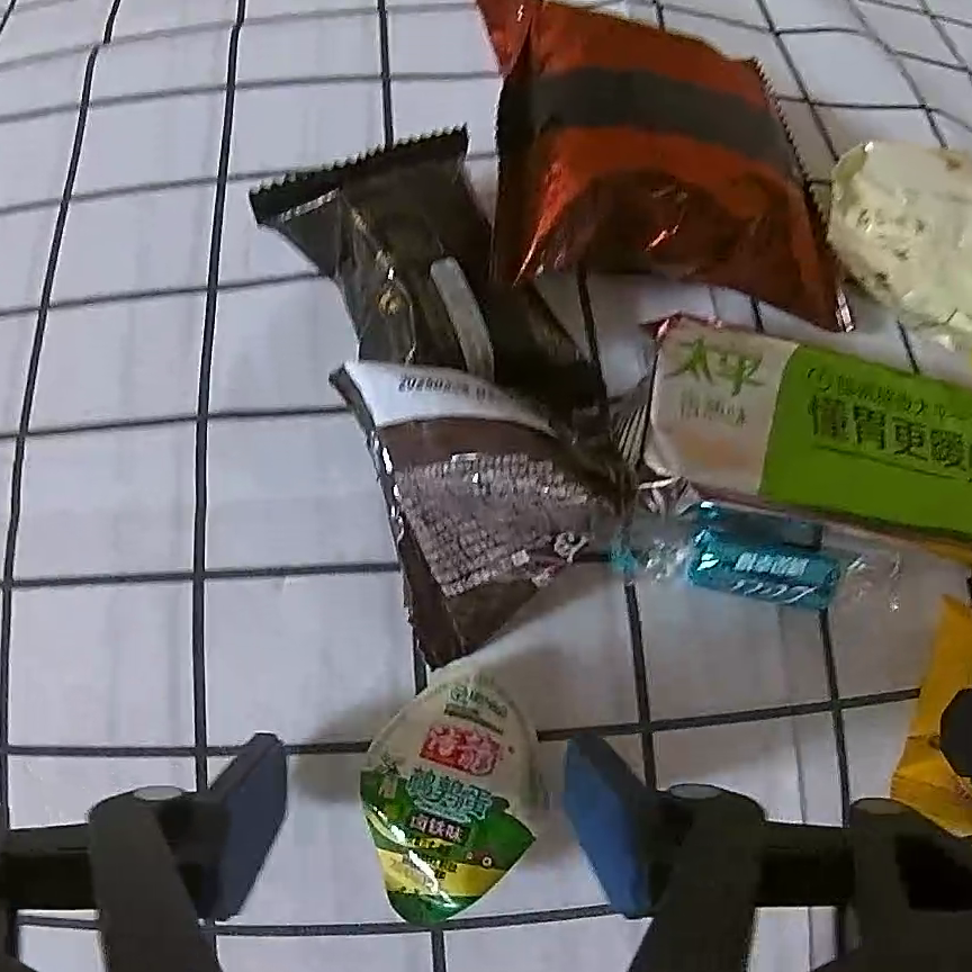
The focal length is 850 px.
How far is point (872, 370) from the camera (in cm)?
17.8
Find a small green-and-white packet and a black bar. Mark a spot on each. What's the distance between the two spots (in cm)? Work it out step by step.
Small green-and-white packet: at (450, 809), depth: about 15.1 cm
Black bar: at (402, 251), depth: about 17.1 cm
Gap across the image: about 11.2 cm
Depth gap = 17.1 - 15.1 = 2.0 cm
Straight-line distance = sqrt(gap across the image^2 + depth gap^2) = sqrt(11.2^2 + 2.0^2) = 11.4 cm
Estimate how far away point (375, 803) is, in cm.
15.5
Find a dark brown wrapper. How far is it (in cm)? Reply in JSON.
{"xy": [493, 510], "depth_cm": 15.4}
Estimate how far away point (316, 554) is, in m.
0.182
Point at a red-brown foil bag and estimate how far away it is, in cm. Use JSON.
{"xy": [648, 162], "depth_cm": 16.1}
